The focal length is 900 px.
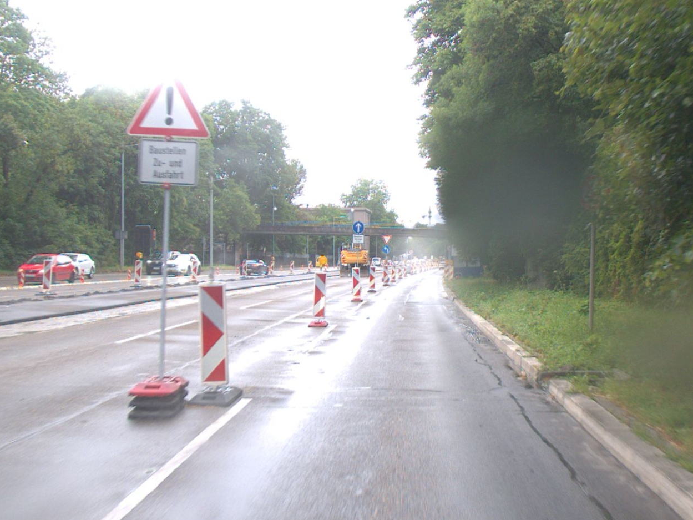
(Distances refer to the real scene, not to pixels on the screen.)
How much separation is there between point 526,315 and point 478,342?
2480mm

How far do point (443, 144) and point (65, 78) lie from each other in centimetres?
3416

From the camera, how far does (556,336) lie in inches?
593

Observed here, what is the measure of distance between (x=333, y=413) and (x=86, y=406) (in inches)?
101

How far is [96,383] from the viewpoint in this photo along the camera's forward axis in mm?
11283

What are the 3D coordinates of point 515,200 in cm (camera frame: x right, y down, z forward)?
(627, -210, 3286)

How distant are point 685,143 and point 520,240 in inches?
1235

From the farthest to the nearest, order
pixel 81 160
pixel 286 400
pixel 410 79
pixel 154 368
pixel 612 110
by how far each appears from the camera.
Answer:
pixel 81 160, pixel 410 79, pixel 154 368, pixel 286 400, pixel 612 110

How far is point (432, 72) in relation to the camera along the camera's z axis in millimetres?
46707

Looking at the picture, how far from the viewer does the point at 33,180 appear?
61535mm

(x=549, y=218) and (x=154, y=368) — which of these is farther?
(x=549, y=218)

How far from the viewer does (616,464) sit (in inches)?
268

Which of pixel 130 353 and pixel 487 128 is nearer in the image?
pixel 130 353

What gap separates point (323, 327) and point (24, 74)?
3948 cm

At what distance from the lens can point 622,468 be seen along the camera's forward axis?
6.71 meters

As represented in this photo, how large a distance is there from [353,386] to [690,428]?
4.92 metres

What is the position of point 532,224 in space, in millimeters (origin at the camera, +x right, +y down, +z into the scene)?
(6950, -1259, 32993)

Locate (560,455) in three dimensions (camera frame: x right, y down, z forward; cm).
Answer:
(173, 151, 713)

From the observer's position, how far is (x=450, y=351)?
15510 millimetres

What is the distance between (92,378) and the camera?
1175 centimetres

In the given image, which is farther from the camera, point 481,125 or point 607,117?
point 481,125

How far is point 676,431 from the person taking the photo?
7.21 m

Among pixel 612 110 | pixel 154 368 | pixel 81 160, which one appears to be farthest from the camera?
pixel 81 160
